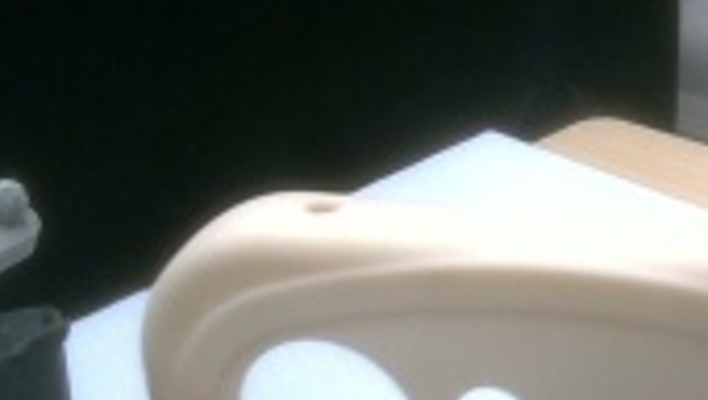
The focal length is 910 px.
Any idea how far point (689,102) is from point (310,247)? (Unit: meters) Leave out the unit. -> 2.3
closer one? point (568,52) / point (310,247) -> point (310,247)
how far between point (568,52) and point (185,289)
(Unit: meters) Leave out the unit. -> 1.6
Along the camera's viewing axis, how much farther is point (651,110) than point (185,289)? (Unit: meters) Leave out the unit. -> 1.4
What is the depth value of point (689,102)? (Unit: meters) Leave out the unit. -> 2.2
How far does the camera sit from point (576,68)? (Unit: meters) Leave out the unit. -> 1.6
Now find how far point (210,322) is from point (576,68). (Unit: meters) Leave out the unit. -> 1.5
